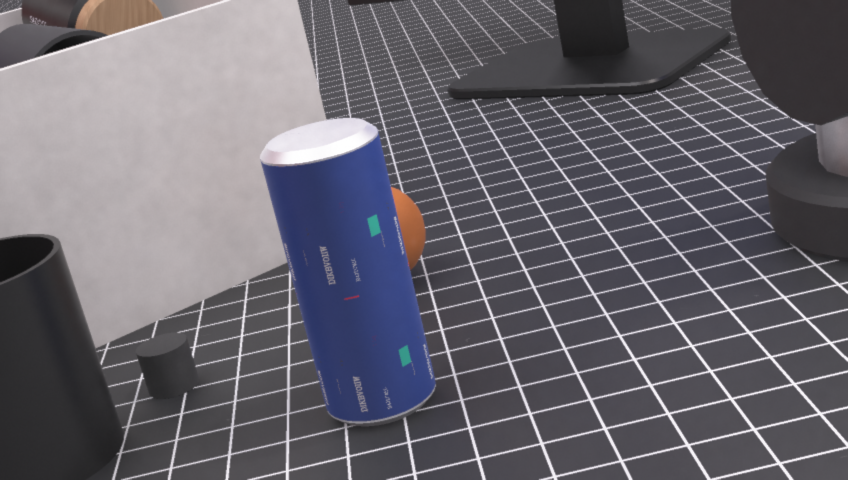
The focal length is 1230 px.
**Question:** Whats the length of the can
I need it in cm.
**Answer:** 13.9 centimeters, roughly.

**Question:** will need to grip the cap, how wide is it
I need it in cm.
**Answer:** About 2.6 centimeters across.

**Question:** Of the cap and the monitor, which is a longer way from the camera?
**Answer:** I'd go with the monitor.

